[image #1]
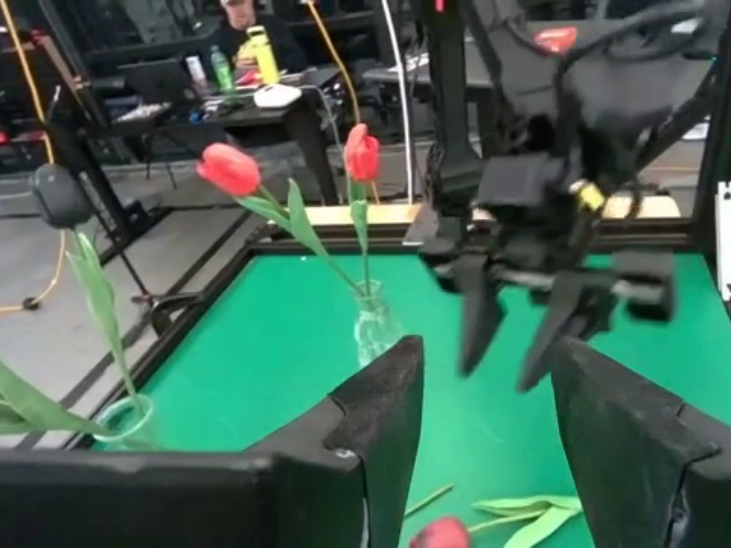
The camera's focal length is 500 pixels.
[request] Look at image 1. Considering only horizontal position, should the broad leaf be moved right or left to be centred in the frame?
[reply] left
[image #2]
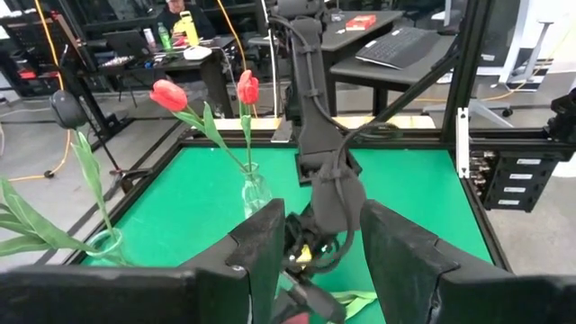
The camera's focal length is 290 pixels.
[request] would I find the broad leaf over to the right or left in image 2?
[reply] left
